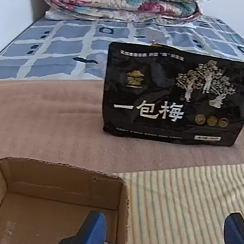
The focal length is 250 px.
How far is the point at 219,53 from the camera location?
85.6 cm

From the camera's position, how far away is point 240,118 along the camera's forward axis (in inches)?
15.04

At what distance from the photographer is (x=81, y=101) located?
1.626 feet

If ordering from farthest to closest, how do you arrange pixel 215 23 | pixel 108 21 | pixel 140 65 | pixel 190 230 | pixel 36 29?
pixel 215 23, pixel 108 21, pixel 36 29, pixel 140 65, pixel 190 230

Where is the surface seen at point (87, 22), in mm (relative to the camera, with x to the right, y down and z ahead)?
(-156, -425, 1014)

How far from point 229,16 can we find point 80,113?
144.4cm

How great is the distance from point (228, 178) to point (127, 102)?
0.643 feet

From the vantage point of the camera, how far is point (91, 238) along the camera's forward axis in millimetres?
93

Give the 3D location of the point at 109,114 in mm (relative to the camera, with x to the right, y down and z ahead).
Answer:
(-20, -12, 404)

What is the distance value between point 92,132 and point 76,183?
0.151 meters

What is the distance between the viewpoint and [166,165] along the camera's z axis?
37.0 cm

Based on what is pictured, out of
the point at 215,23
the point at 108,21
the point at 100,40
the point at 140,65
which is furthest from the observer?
the point at 215,23

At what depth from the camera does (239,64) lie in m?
0.356

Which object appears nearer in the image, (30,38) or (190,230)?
(190,230)

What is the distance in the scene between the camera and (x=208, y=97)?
0.386m

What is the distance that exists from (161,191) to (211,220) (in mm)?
79

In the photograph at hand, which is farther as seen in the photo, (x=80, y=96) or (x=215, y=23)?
(x=215, y=23)

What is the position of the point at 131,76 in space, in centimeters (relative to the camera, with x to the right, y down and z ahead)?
(1.4, -7.0, 38.3)

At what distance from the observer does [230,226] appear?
9.5 cm

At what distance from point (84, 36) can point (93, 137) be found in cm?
55.5

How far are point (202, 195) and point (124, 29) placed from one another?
0.809m

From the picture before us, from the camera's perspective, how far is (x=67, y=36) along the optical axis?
0.857 m

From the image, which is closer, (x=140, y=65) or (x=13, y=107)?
(x=140, y=65)
